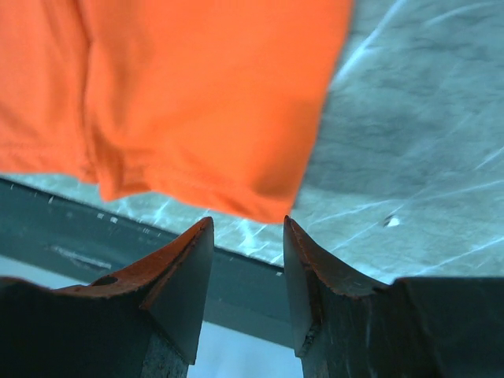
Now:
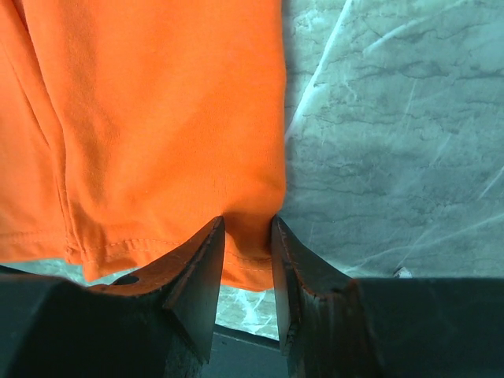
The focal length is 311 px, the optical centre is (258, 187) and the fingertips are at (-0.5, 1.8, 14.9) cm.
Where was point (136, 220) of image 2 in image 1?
[157, 149]
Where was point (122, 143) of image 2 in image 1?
[155, 72]
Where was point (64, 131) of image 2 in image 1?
[94, 50]
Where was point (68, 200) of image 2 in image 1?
[86, 121]
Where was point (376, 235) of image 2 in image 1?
[380, 188]
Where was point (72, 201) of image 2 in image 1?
[92, 123]
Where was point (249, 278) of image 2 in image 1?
[259, 211]
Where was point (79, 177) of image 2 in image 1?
[103, 99]
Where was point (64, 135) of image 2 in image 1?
[92, 53]
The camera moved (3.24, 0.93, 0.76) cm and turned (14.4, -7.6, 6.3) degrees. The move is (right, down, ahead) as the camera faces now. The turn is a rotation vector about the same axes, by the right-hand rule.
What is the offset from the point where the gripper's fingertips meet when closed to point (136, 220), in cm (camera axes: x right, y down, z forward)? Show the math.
Match in image 1: (157, 149)
Lens distortion: small
With the camera's turn undone = (157, 149) rotated by (-14.4, 7.6, -6.3) degrees = (202, 236)
Disparity in x = 202 - 136 = 66 px
Pixels from centre = 202 - 258 = -56 px
Depth = (focal length · move right - pixels from centre · move ahead) / disparity = (311 · 3.24 - (-56) · 0.76) / 66 = (1007.64 - (-42.56)) / 66 = 1050.2 / 66 = 15.9 cm
Right of the camera = (x - centre x) · depth / focal length = (136 - 258) · 15.9 / 311 = -6.2 cm
Down from the camera = (y - centre y) · depth / focal length = (220 - 187) · 15.9 / 311 = 1.7 cm
Offset = (right, down, depth) - fingertips = (-6.2, 1.7, 15.9) - (-0.5, 1.8, 14.9) = (-5.7, -0.1, 1.0) cm
Between the fingers? no
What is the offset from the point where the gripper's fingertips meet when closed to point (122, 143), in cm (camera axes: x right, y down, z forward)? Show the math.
Match in image 1: (155, 72)
Lens distortion: small
With the camera's turn undone = (155, 72) rotated by (-14.4, 7.6, -6.3) degrees = (197, 166)
Disparity in x = 197 - 122 = 75 px
Pixels from centre = 197 - 258 = -61 px
Depth = (focal length · move right - pixels from centre · move ahead) / disparity = (311 · 3.24 - (-61) · 0.76) / 75 = (1007.64 - (-46.36)) / 75 = 1054 / 75 = 14.1 cm
Right of the camera = (x - centre x) · depth / focal length = (122 - 258) · 14.1 / 311 = -6.2 cm
Down from the camera = (y - centre y) · depth / focal length = (143 - 187) · 14.1 / 311 = -2.0 cm
Offset = (right, down, depth) - fingertips = (-6.2, -2.0, 14.1) - (-0.5, 1.8, 14.9) = (-5.7, -3.8, -0.8) cm
Between the fingers? no
